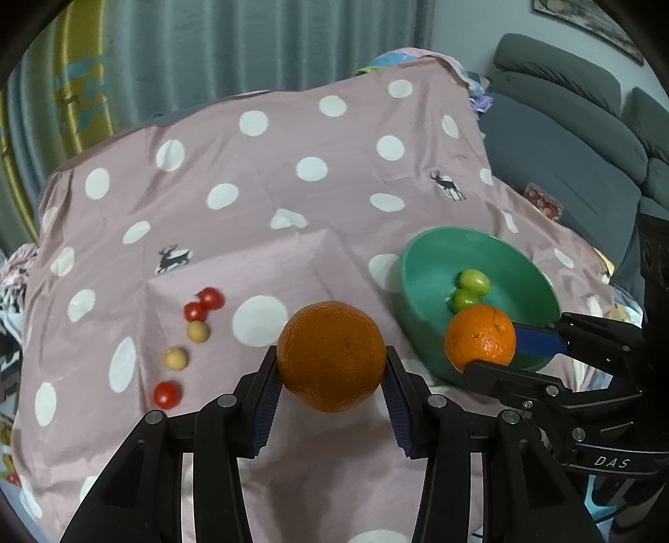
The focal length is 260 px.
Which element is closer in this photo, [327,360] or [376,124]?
[327,360]

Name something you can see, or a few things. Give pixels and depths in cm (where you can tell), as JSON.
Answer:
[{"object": "bowl", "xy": [427, 259], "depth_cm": 30.8}, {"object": "grey sofa", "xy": [577, 138]}, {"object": "pink dotted cloth", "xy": [268, 176], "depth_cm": 49.6}]

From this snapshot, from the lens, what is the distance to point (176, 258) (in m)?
0.351

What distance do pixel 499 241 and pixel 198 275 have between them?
15.79 inches

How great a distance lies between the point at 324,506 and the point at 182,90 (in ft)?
3.565

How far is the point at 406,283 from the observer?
0.229m

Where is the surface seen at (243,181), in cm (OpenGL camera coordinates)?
(-18.4, 21.6, -48.1)

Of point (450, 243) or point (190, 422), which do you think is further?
point (450, 243)

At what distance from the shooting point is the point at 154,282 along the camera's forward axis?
0.944 ft

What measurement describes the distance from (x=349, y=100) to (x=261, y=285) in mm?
524

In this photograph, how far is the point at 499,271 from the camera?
0.992 feet

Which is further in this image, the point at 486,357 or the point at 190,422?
the point at 486,357

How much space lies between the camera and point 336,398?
8.7cm

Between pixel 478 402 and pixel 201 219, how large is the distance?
50.5 centimetres

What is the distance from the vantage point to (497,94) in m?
0.588

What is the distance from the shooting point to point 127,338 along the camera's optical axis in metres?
0.232

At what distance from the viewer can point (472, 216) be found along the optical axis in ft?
1.581

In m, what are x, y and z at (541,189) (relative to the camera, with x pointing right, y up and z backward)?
(0.563, 0.259, -0.487)
